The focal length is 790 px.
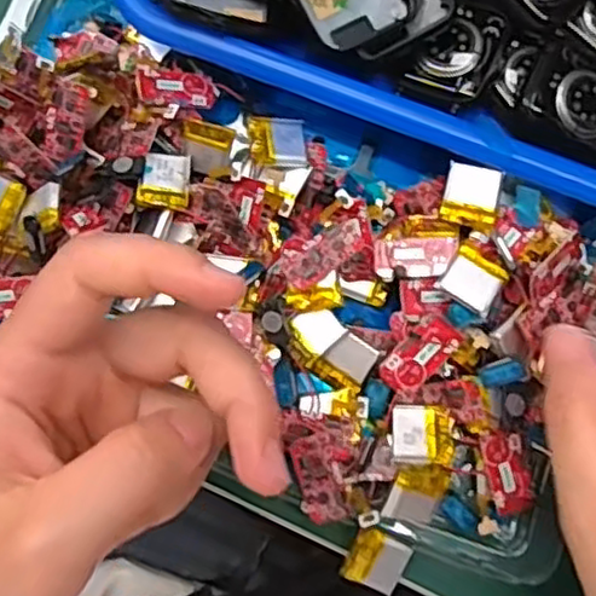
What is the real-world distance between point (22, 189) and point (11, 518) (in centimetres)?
12.3

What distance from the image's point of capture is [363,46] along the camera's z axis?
274mm

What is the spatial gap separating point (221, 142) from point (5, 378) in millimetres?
120

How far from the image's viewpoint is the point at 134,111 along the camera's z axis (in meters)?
0.280

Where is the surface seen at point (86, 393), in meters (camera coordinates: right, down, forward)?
(-0.055, 0.024, 0.209)

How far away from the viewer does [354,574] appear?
0.281 meters

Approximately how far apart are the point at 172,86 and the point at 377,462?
0.496ft

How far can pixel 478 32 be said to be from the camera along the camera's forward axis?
27.7cm

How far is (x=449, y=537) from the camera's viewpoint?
285 millimetres

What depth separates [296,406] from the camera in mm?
282

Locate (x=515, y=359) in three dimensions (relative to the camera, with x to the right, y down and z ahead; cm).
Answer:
(7.1, 1.9, 26.7)

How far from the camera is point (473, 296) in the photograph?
10.34 inches

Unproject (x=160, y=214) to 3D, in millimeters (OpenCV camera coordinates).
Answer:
(-49, -30, 276)

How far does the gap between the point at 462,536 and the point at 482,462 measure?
0.085 ft

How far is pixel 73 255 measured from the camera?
0.601ft

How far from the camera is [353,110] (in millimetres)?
277

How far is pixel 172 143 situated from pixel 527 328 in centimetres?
14.1

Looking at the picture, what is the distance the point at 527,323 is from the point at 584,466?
4.8cm
